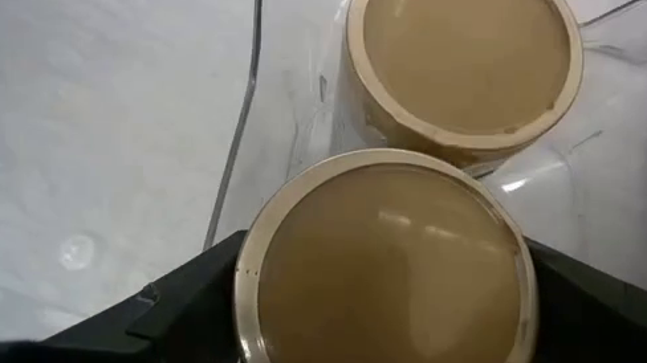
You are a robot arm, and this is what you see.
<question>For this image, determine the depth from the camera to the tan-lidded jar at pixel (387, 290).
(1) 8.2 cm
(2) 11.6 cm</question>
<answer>1</answer>
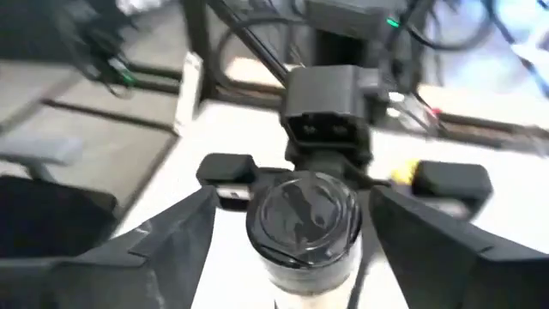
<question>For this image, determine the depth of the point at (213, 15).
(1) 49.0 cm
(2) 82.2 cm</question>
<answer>1</answer>
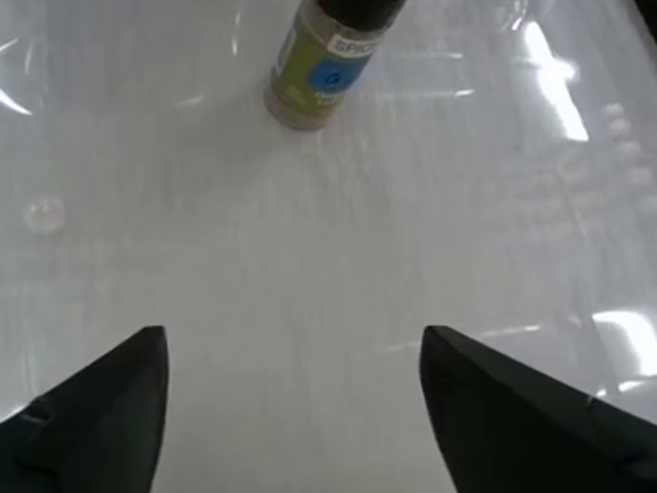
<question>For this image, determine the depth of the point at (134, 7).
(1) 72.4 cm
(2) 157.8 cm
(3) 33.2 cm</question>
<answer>3</answer>
